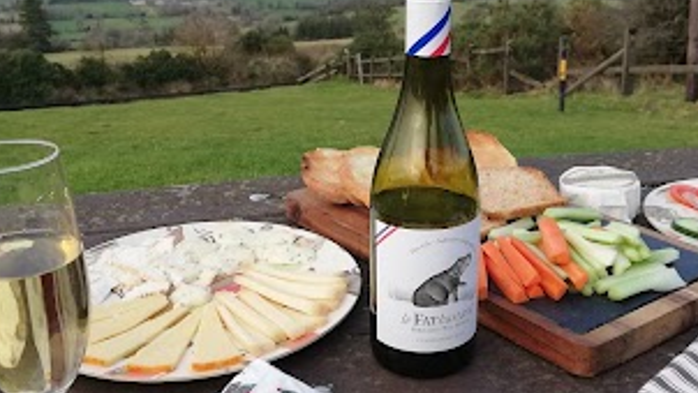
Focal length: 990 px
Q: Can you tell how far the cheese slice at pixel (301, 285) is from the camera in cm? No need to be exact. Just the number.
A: 81
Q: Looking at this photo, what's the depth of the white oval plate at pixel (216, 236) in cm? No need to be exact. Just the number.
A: 92
